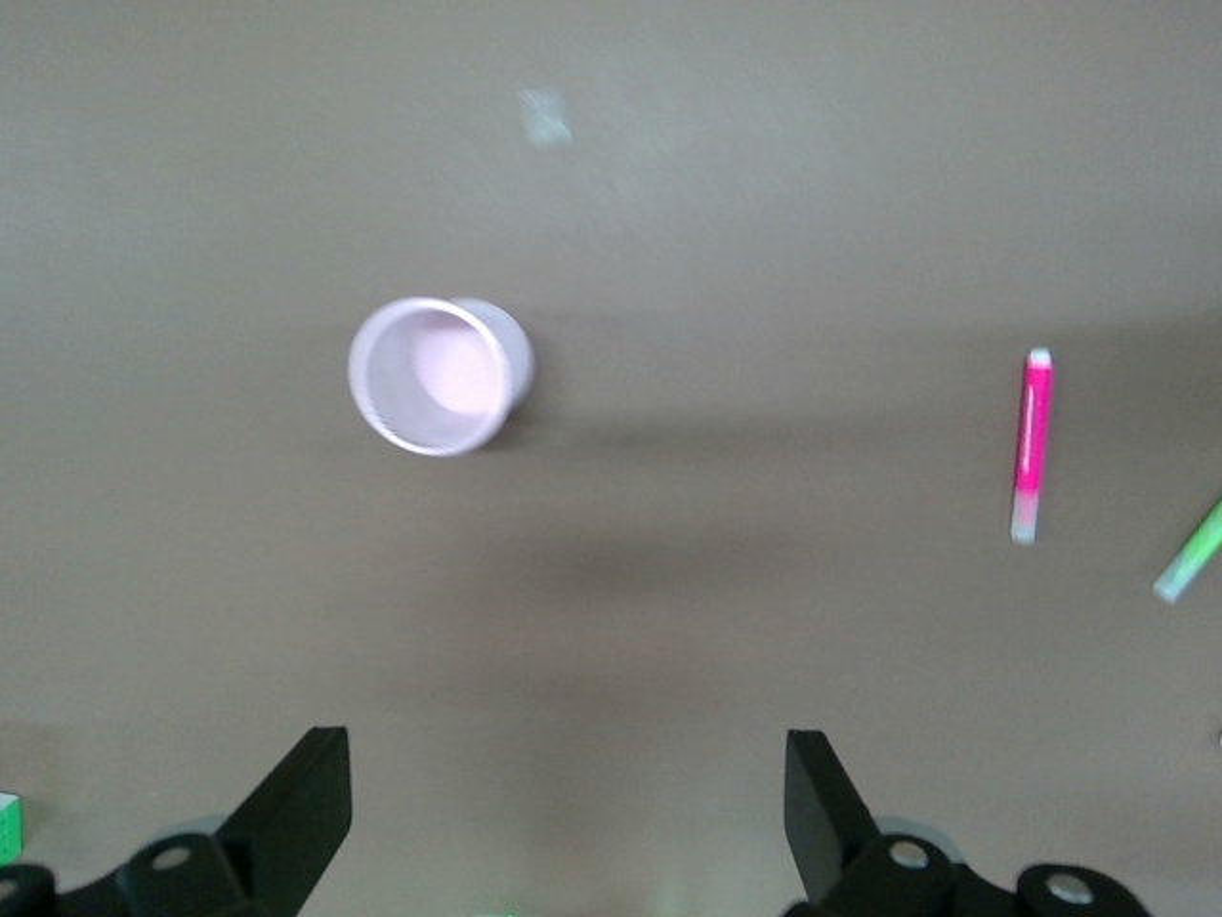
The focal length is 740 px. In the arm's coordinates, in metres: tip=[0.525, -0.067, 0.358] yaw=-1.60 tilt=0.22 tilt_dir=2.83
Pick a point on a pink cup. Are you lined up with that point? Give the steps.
Pink cup: at (438, 377)
Going straight down, the gripper lands at: (633, 404)
Offset right in the picture ≈ -0.134 m
Offset up in the picture ≈ 0.021 m
Picture right, in the arm's axes = (cos(yaw), sin(yaw)) = (cos(-1.60), sin(-1.60)) = (-0.029, -1.000)
Picture up, in the arm's axes = (-sin(yaw), cos(yaw)) = (1.000, -0.029)
Move = offset right × picture right + offset up × picture up = -0.134 × (-0.029, -1.000) + 0.021 × (1.000, -0.029) = (0.025, 0.133) m
Goal = tip + move = (0.525, -0.067) + (0.025, 0.133) = (0.550, 0.066) m
Distance to move = √(0.025² + 0.133²) = 0.135 m
Lined up (within 0.02 m)? 0.135 ≥ 0.02, so no
